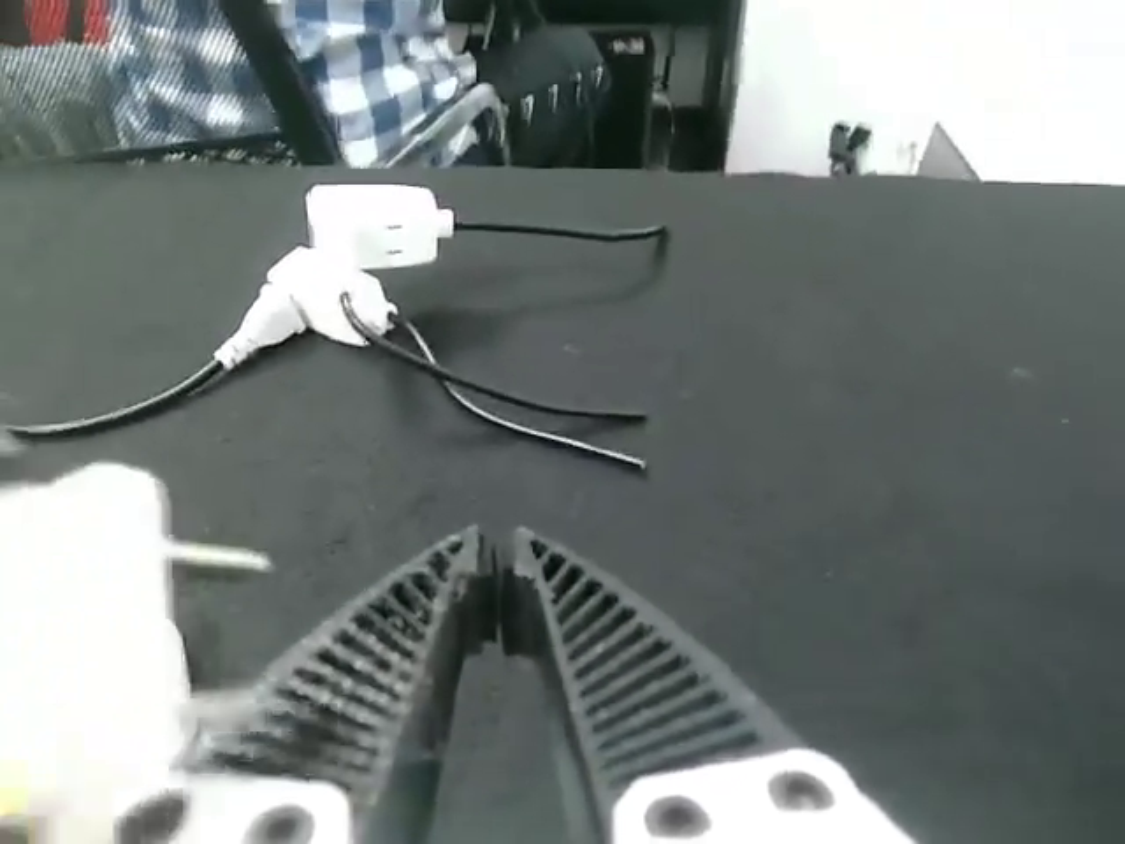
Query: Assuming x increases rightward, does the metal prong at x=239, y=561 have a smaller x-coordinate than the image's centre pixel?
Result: yes
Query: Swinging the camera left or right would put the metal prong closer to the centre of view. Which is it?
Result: left
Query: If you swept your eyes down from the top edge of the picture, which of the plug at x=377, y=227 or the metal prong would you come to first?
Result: the plug
